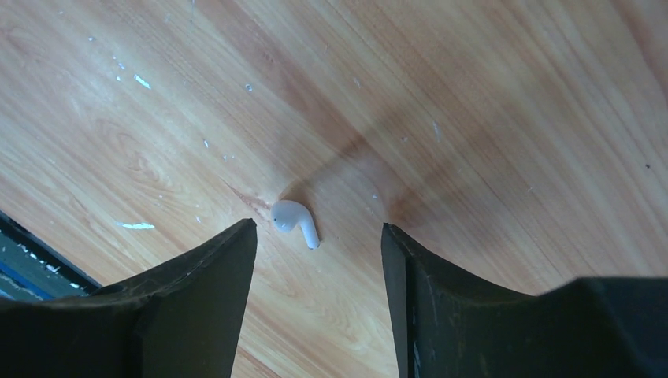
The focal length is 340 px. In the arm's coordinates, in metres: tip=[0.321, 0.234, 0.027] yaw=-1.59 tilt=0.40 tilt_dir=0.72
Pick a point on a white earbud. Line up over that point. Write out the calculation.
White earbud: at (291, 213)
Going straight down, the gripper lands at: (325, 210)
Offset right in the image ≈ -0.015 m
Offset up in the image ≈ 0.001 m
Image right, in the arm's axes = (cos(yaw), sin(yaw)) = (cos(-1.59), sin(-1.59)) = (-0.019, -1.000)
Image up, in the arm's axes = (-sin(yaw), cos(yaw)) = (1.000, -0.019)
Move = offset right × image right + offset up × image up = -0.015 × (-0.019, -1.000) + 0.001 × (1.000, -0.019) = (0.001, 0.015) m
Goal = tip + move = (0.321, 0.234) + (0.001, 0.015) = (0.322, 0.249) m
Distance to move = √(0.001² + 0.015²) = 0.015 m
Lined up already (within 0.02 m)? 0.015 < 0.02, so yes
